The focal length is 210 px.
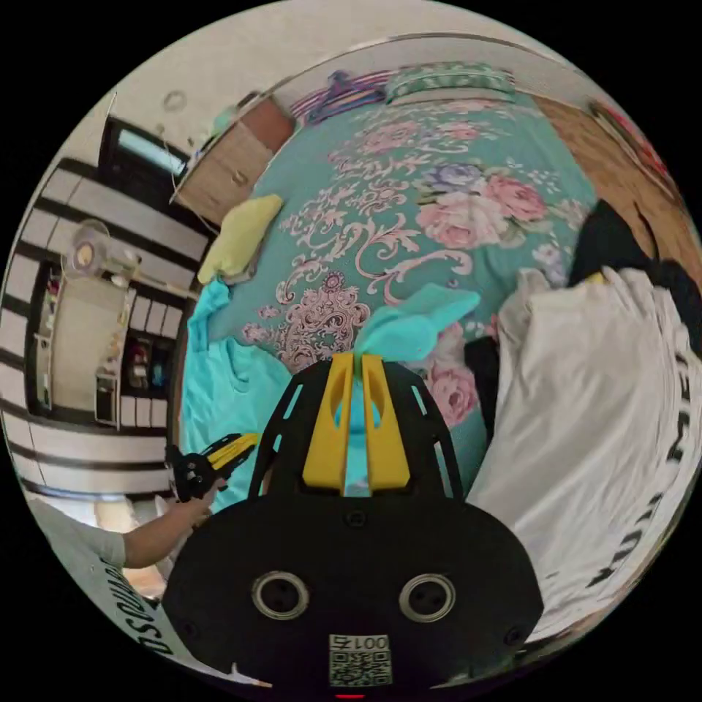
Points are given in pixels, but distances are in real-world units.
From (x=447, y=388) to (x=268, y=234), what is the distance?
0.821 meters

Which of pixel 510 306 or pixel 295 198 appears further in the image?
pixel 295 198

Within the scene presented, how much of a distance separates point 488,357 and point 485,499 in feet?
0.724

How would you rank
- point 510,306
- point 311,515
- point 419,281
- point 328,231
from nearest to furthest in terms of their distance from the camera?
point 311,515 → point 510,306 → point 419,281 → point 328,231

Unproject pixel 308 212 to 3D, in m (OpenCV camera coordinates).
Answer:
(-0.142, -0.503, 0.598)

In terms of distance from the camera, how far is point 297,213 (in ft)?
2.071

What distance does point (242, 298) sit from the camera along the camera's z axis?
68.8 cm

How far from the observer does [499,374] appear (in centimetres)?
27.5

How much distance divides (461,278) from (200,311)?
37.46 inches

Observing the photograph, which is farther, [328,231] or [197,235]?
[197,235]

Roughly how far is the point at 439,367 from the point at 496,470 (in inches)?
7.62

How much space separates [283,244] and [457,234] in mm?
548

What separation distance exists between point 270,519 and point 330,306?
1.528 feet

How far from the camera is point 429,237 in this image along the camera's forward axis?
1.257ft

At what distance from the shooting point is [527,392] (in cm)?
23.5

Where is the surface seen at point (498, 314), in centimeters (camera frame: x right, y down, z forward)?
(26.0, -7.8, 30.1)

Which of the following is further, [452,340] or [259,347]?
[259,347]

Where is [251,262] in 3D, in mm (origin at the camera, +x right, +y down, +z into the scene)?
(-364, -354, 665)

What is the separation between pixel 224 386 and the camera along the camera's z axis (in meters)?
0.626

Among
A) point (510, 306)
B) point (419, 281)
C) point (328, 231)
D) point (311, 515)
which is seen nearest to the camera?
point (311, 515)

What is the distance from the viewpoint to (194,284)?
8.961ft

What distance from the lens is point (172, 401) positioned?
2710mm

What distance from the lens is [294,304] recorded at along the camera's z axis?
1.770 feet
